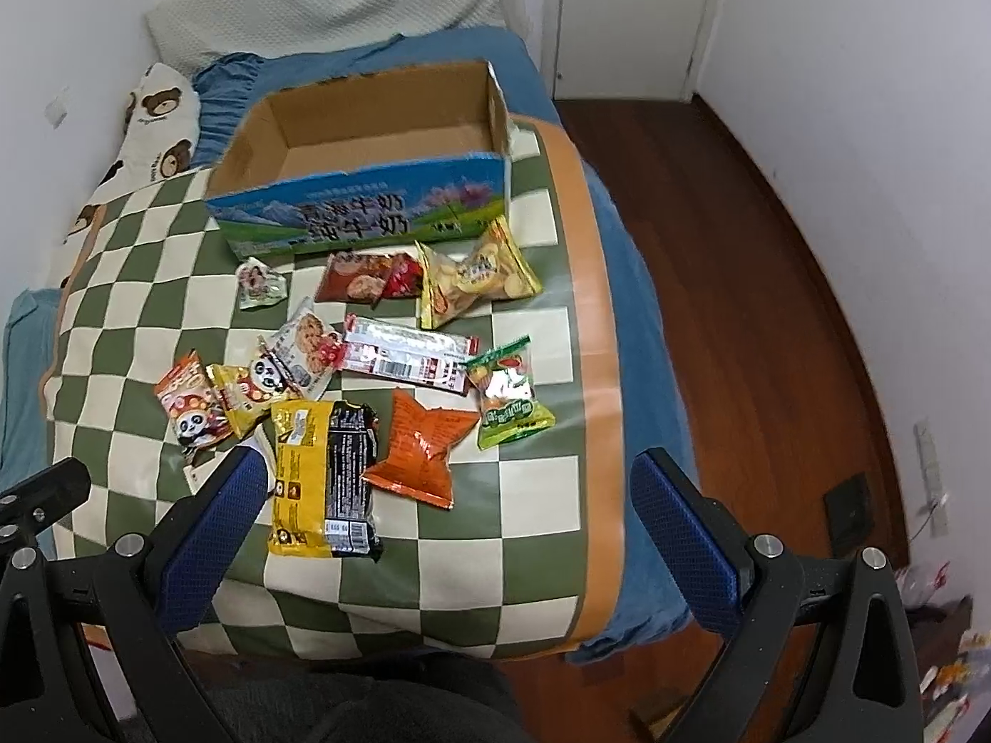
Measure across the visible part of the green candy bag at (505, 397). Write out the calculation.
Real size ≈ 9.3 cm
Edges: (490, 350), (519, 439)
Size in pixels = √((519 - 490)² + (439 - 350)²) = 94 px
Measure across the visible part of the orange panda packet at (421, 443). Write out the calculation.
Real size ≈ 8.9 cm
Edges: (405, 496), (432, 408)
Size in pixels = √((432 - 405)² + (496 - 408)²) = 92 px
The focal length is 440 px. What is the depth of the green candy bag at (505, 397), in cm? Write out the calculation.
Depth = focal length × real size / size in pixels = 440 × 9.3 / 94 = 43.5 cm
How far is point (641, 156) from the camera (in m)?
1.744
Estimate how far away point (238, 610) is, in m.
0.379
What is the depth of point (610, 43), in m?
1.715
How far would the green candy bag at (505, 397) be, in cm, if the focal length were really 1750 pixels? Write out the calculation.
Depth = focal length × real size / size in pixels = 1750 × 9.3 / 94 = 173.1 cm
